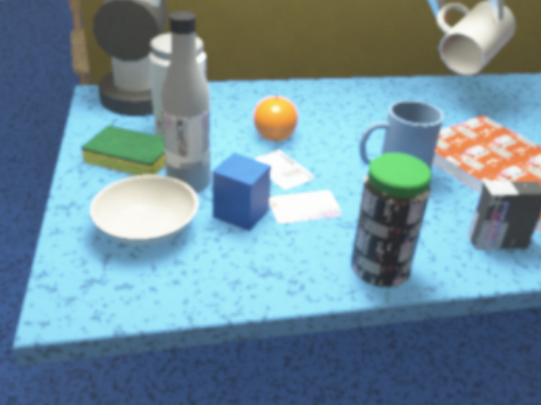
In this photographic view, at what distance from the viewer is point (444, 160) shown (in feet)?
2.748

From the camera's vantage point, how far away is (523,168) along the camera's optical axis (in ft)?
2.688

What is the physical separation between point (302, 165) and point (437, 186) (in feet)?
0.639

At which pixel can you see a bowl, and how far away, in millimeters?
(144, 209), 728 millimeters

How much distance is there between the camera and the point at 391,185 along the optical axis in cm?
55.8

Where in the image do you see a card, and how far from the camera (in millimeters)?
(286,170), 821 millimeters

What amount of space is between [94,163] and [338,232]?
0.353 meters

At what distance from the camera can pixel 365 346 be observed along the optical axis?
1.640 metres

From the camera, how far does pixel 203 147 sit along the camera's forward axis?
0.734m

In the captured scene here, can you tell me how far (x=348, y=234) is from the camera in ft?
2.337

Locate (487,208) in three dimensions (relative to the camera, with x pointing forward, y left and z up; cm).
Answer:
(66.2, -25.2, -0.6)

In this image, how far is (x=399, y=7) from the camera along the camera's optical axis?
4.283ft

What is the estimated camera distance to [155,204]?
73.3 centimetres

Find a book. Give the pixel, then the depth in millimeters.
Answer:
[520,160], 837 millimeters

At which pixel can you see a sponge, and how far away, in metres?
(126, 152), 0.790 metres

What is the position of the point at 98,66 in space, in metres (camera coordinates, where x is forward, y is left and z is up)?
(1.272, 0.381, 0.303)
